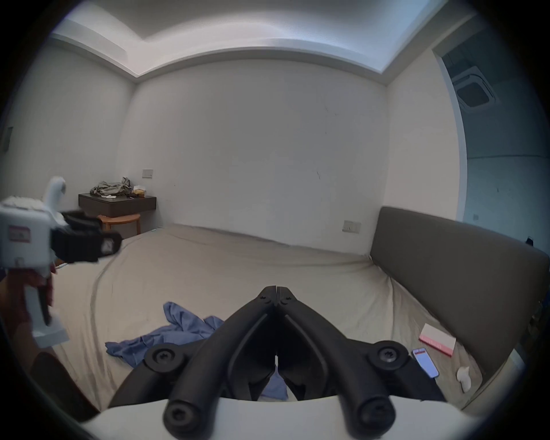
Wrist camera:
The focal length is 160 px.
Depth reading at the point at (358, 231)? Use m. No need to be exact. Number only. 1.4
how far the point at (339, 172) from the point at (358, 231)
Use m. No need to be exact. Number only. 0.6
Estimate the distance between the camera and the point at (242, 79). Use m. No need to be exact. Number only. 1.2
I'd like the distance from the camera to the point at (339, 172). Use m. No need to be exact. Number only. 1.3
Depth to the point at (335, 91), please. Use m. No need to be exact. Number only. 1.2
